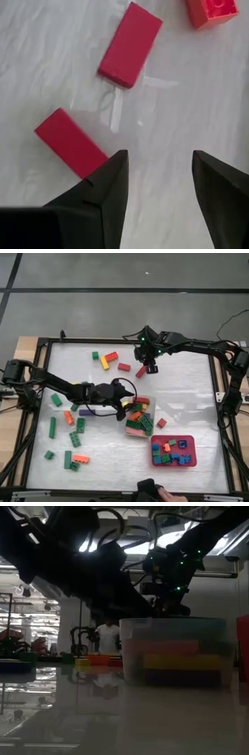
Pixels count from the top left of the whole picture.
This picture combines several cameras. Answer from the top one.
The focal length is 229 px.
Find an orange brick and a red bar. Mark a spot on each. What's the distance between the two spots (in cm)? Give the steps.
Orange brick: at (212, 10), depth ≈ 18.6 cm
Red bar: at (70, 141), depth ≈ 16.4 cm
Gap in the image plane ≈ 15.3 cm
Depth gap = 18.6 - 16.4 = 2.2 cm
Straight-line distance = sqrt(gap in the image plane^2 + depth gap^2) = sqrt(15.3^2 + 2.2^2) = 15.5 cm
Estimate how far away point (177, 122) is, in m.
0.202
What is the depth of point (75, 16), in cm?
18.0
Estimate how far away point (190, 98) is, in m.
0.206
